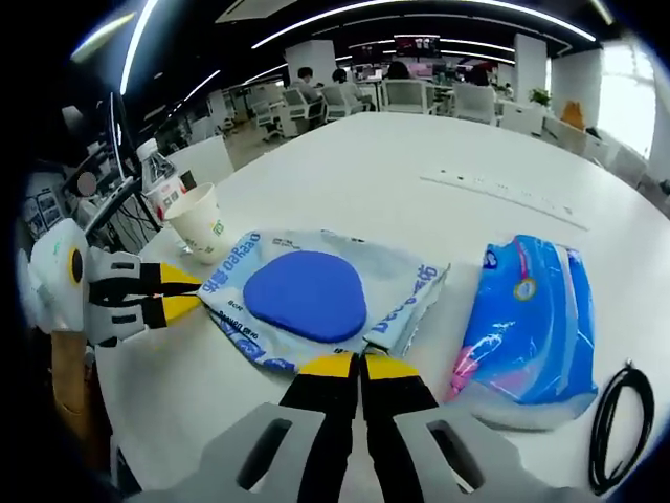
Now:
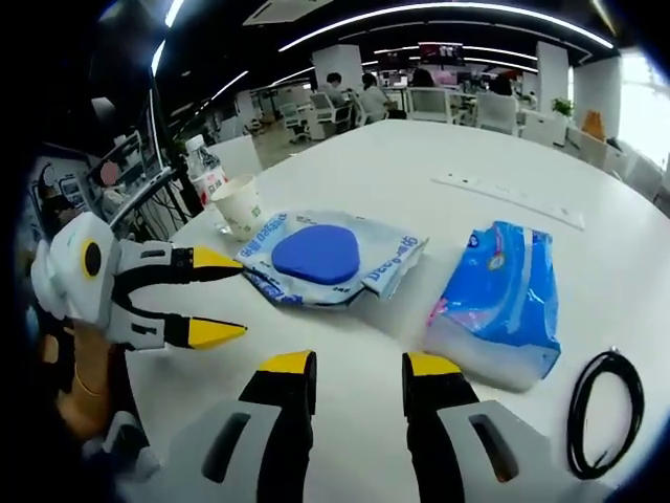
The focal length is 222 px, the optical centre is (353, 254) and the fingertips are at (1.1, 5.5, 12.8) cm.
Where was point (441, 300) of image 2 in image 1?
[464, 348]
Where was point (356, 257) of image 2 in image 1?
[361, 303]
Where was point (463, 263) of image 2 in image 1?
[482, 291]
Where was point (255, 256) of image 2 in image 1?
[222, 292]
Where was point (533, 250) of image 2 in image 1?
[572, 276]
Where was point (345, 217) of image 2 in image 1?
[338, 240]
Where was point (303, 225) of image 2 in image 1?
[283, 250]
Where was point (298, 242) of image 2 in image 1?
[279, 276]
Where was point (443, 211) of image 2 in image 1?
[442, 216]
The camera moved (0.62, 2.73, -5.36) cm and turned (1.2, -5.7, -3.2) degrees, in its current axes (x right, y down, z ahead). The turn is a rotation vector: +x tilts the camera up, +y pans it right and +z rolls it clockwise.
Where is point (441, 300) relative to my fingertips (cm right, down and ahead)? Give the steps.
In image 1: (464, 348)
Lens distortion: too large to triangulate
Estimated depth ≈ 15.4 cm
Right of the camera ≈ 6.5 cm
Down from the camera ≈ 3.4 cm
Offset = (right, down, depth) - fingertips = (6.5, 3.4, 15.4) - (1.1, 5.5, 12.8) = (5.4, -2.1, 2.6) cm
Between the fingers? no
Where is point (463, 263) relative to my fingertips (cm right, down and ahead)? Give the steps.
In image 1: (482, 291)
Lens distortion: too large to triangulate
Estimated depth ≈ 17.7 cm
Right of the camera ≈ 9.5 cm
Down from the camera ≈ 0.8 cm
Offset = (right, down, depth) - fingertips = (9.5, 0.8, 17.7) - (1.1, 5.5, 12.8) = (8.4, -4.7, 4.9) cm
Between the fingers? no
